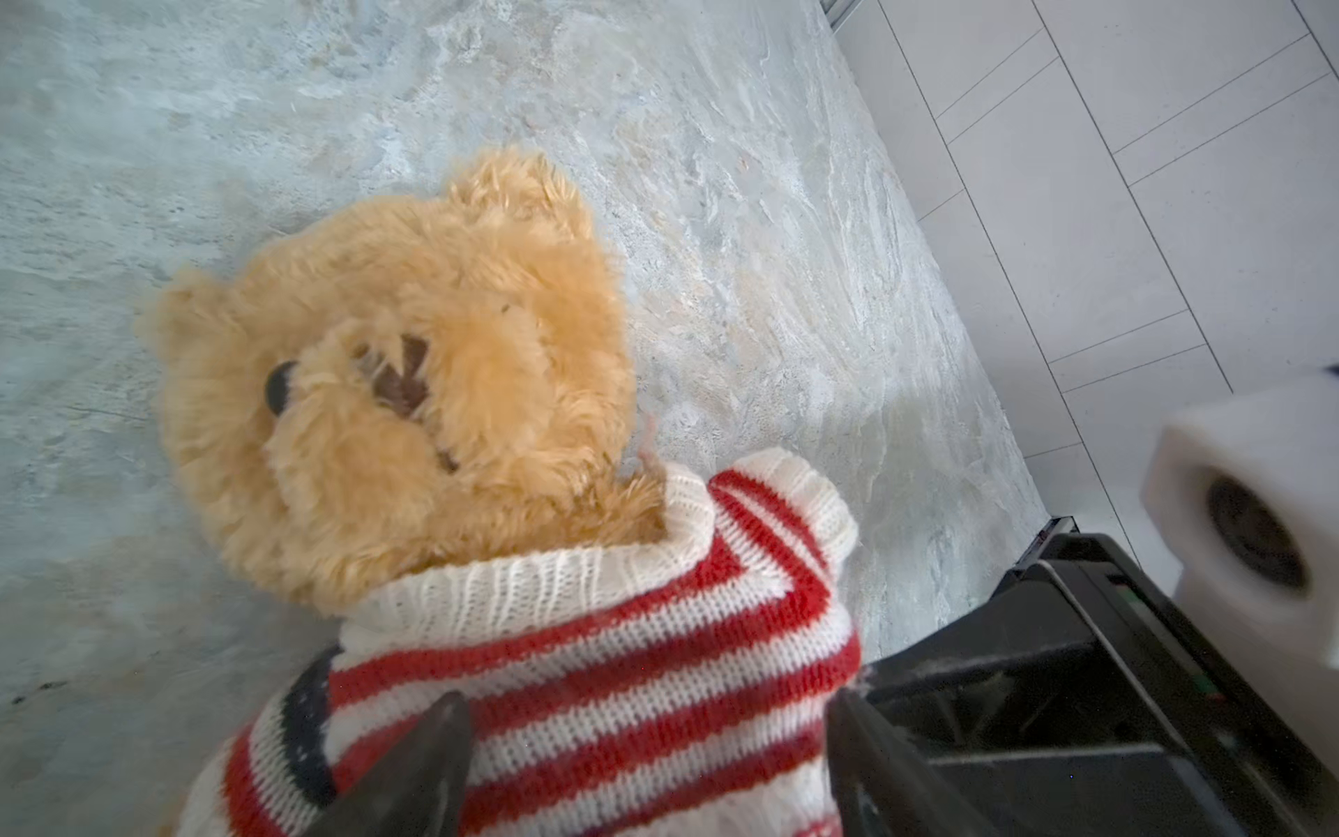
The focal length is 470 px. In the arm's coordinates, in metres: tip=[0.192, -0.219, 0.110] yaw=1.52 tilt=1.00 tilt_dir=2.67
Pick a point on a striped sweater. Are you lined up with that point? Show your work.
Striped sweater: pixel (630, 734)
Where the gripper would land if lowered straight down: (615, 711)
Offset right in the image: about 0.004 m
Offset up in the image: about -0.004 m
Image right, in the arm's axes = (cos(yaw), sin(yaw)) = (cos(1.52), sin(1.52)) = (0.051, 0.999)
Image up, in the arm's axes = (-sin(yaw), cos(yaw)) = (-0.999, 0.051)
Move = offset right * image right + offset up * image up = 0.004 * (0.051, 0.999) + (-0.004) * (-0.999, 0.051) = (0.004, 0.004) m
New position = tip + move = (0.192, -0.219) + (0.004, 0.004) = (0.196, -0.215) m
Length of the move = sqrt(0.004^2 + 0.004^2) = 0.006 m
Lined up (within 0.02 m)? 0.006 < 0.02, so yes
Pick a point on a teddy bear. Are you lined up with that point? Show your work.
Teddy bear: pixel (397, 405)
Where the gripper would land if lowered straight down: (615, 711)
Offset right in the image: about -0.052 m
Offset up in the image: about 0.064 m
Image right, in the arm's axes = (cos(yaw), sin(yaw)) = (cos(1.52), sin(1.52)) = (0.051, 0.999)
Image up, in the arm's axes = (-sin(yaw), cos(yaw)) = (-0.999, 0.051)
Move = offset right * image right + offset up * image up = -0.052 * (0.051, 0.999) + 0.064 * (-0.999, 0.051) = (-0.067, -0.049) m
New position = tip + move = (0.192, -0.219) + (-0.067, -0.049) = (0.125, -0.268) m
Length of the move = sqrt((-0.067)^2 + (-0.049)^2) = 0.083 m
Lined up (within 0.02 m)? 0.083 >= 0.02, so no
